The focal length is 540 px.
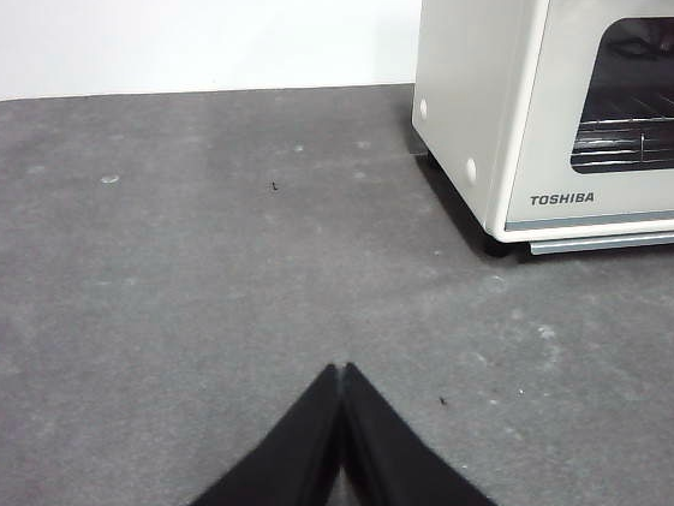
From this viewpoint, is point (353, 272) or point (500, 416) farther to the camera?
point (353, 272)

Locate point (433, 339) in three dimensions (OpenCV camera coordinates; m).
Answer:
(0.054, 0.049, 0.309)

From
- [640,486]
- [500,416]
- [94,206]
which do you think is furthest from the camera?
[94,206]

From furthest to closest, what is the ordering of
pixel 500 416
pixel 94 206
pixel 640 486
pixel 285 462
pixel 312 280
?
pixel 94 206, pixel 312 280, pixel 500 416, pixel 640 486, pixel 285 462

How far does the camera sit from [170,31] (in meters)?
0.64

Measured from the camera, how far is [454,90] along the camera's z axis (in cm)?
38.8

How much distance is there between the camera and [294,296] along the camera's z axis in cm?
34.2

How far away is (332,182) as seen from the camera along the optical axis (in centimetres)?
47.6

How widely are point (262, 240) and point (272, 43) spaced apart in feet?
1.20

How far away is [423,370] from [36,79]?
59.7cm

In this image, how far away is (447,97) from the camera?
40.5 cm

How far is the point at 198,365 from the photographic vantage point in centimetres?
29.2

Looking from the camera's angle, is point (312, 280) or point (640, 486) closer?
point (640, 486)

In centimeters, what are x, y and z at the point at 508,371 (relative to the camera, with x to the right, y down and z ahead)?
(9.1, 6.3, 28.8)

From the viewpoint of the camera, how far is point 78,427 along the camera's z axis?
0.26 metres

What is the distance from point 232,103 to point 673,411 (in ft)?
1.78

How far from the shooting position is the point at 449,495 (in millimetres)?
70

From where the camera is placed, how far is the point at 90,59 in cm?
64.3

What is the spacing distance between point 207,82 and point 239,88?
1.57 inches

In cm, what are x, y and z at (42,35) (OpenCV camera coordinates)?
(-33.3, -24.7, 62.1)

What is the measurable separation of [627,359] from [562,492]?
99mm

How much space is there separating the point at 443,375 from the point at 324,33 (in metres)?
0.51

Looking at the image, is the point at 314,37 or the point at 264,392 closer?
the point at 264,392
